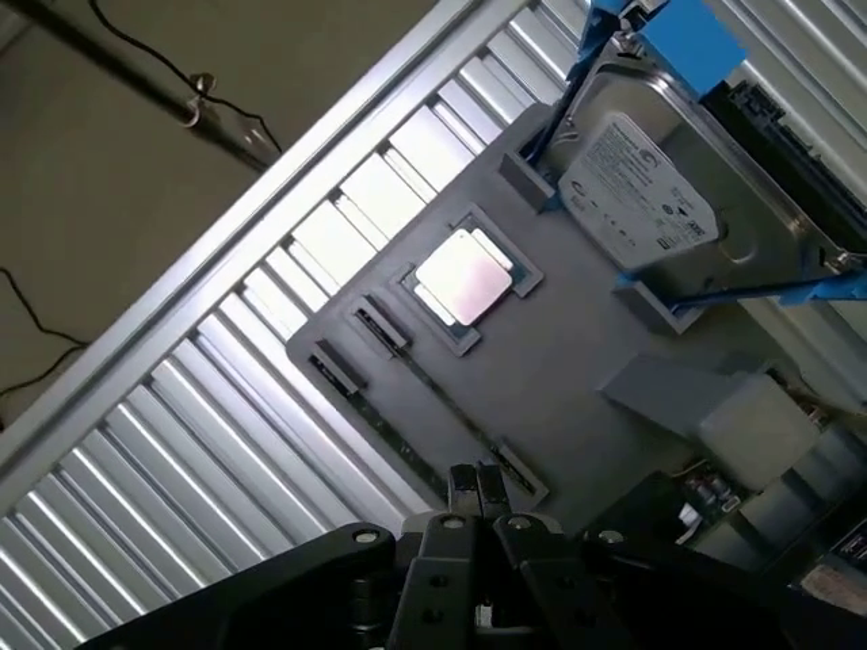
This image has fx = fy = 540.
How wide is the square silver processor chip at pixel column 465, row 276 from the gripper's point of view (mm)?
49 mm
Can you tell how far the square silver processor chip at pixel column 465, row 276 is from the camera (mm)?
I'd estimate 290 mm.
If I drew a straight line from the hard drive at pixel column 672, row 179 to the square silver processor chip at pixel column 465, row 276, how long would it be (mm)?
The distance is about 126 mm.
